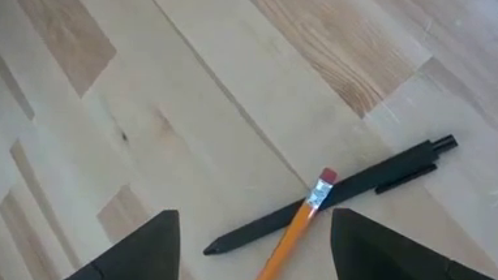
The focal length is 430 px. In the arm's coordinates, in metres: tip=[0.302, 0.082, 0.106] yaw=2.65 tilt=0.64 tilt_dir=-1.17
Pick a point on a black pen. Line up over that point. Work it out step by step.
Black pen: pixel (331, 196)
Going straight down, the gripper lands at: (352, 194)
Error right in the image ≈ -0.010 m
Error up in the image ≈ -0.001 m
Image right, in the arm's axes = (cos(yaw), sin(yaw)) = (cos(2.65), sin(2.65)) = (-0.882, 0.472)
Image up, in the arm's axes = (-sin(yaw), cos(yaw)) = (-0.472, -0.882)
Move = error right * image right + error up * image up = -0.010 * (-0.882, 0.472) + (-0.001) * (-0.472, -0.882) = (0.009, -0.004) m
Goal = tip + move = (0.302, 0.082) + (0.009, -0.004) = (0.311, 0.078) m
Length of the move = sqrt(0.009^2 + (-0.004)^2) = 0.010 m
Lined up before moving (within 0.02 m)? 0.010 < 0.02, so yes
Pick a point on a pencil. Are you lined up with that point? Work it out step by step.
Pencil: pixel (273, 259)
Going straight down, the gripper lands at: (352, 194)
Error right in the image ≈ -0.040 m
Error up in the image ≈ -0.035 m
Image right, in the arm's axes = (cos(yaw), sin(yaw)) = (cos(2.65), sin(2.65)) = (-0.882, 0.472)
Image up, in the arm's axes = (-sin(yaw), cos(yaw)) = (-0.472, -0.882)
Move = error right * image right + error up * image up = -0.040 * (-0.882, 0.472) + (-0.035) * (-0.472, -0.882) = (0.052, 0.012) m
Goal = tip + move = (0.302, 0.082) + (0.052, 0.012) = (0.354, 0.094) m
Length of the move = sqrt(0.052^2 + 0.012^2) = 0.053 m
Lined up (within 0.02 m)? 0.053 >= 0.02, so no
